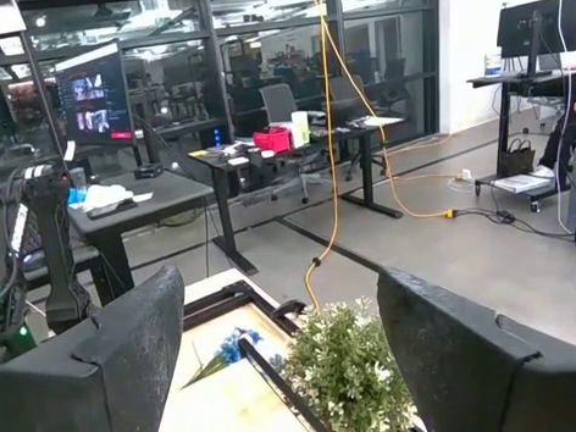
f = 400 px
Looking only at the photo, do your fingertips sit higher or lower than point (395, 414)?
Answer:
The fingertips are higher in the photo.
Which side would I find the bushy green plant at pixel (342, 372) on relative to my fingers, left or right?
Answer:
Confirmed: right.
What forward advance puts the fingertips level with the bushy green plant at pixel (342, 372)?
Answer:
271mm in the pointing direction.
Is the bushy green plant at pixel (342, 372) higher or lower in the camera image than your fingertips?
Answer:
In the camera image, the bushy green plant at pixel (342, 372) appears lower than the fingertips.
